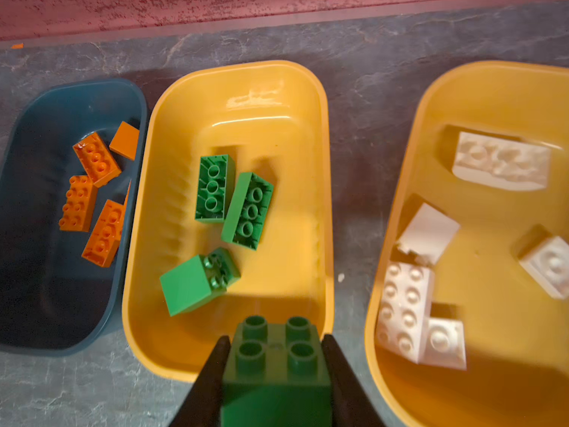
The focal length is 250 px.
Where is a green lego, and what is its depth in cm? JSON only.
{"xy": [276, 380], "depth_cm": 6.5}
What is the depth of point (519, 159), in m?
0.206
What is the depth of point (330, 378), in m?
0.067
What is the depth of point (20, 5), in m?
0.380
